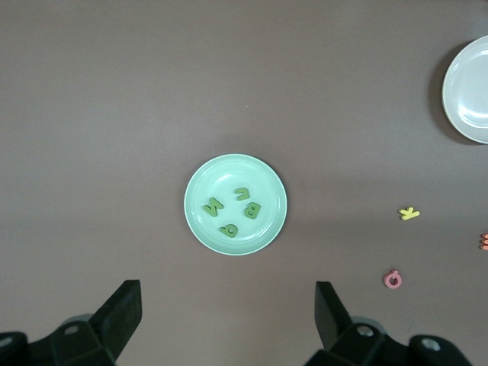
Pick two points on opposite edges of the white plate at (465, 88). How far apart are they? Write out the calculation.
Real size ~ 15.9 cm
Edges: (465, 47), (465, 136)
Size in the image = 136 - 47 = 89 px
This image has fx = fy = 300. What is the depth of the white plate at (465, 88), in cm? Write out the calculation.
Depth = focal length * real size / size in the image = 300 * 15.9 / 89 = 53.6 cm
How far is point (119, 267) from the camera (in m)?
0.620
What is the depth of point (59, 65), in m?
0.581
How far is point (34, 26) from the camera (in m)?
0.575
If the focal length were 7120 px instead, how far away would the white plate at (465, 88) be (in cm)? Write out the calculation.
Depth = focal length * real size / size in the image = 7120 * 15.9 / 89 = 1272.0 cm
